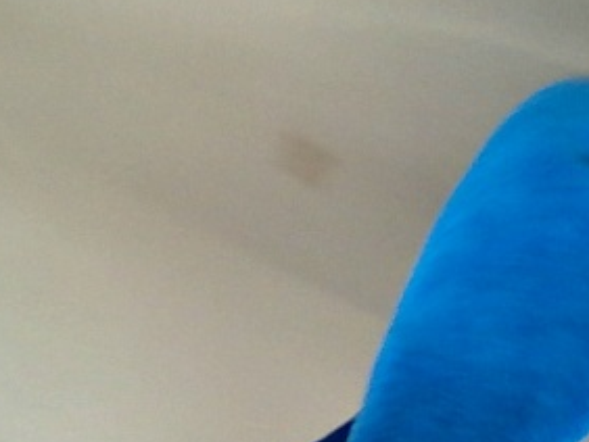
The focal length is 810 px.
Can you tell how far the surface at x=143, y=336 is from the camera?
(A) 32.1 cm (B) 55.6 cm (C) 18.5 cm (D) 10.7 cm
B
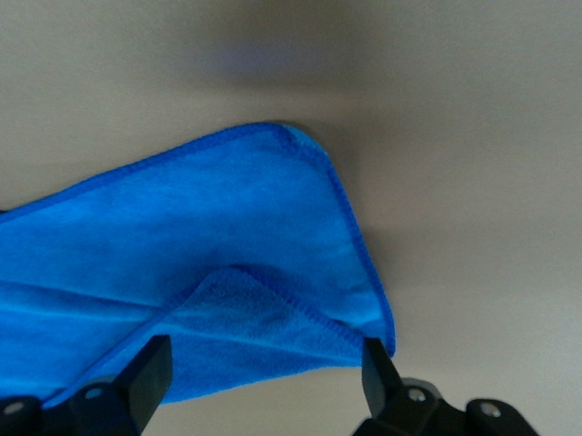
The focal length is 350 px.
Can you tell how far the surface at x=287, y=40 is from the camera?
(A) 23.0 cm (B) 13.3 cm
B
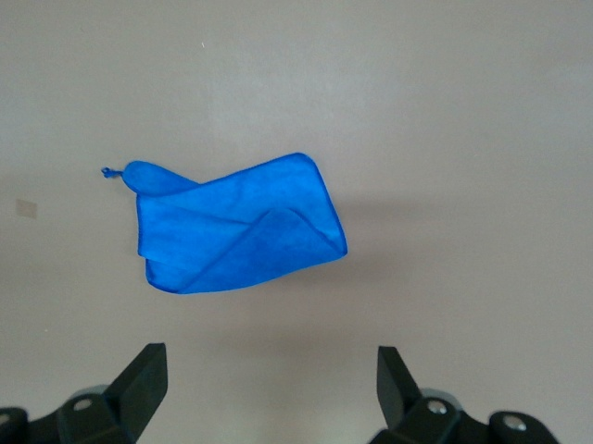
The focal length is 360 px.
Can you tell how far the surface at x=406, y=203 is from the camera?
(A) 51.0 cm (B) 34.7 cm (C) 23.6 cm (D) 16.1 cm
A
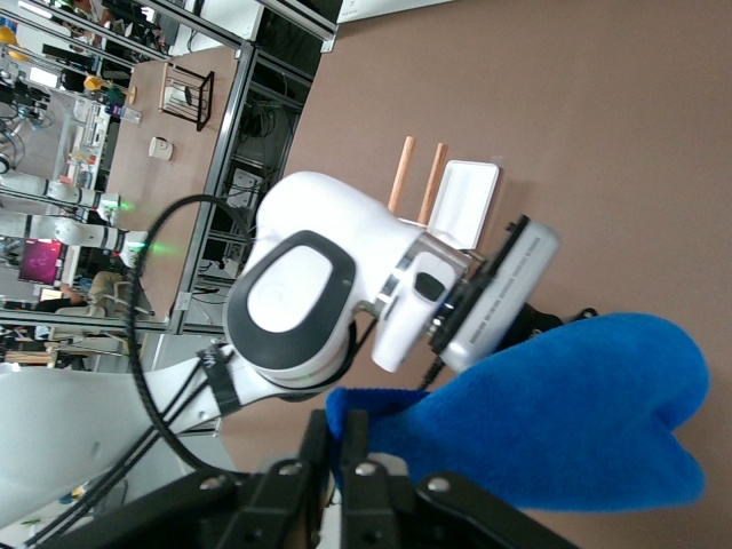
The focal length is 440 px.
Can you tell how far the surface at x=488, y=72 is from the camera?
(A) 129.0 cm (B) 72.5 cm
B
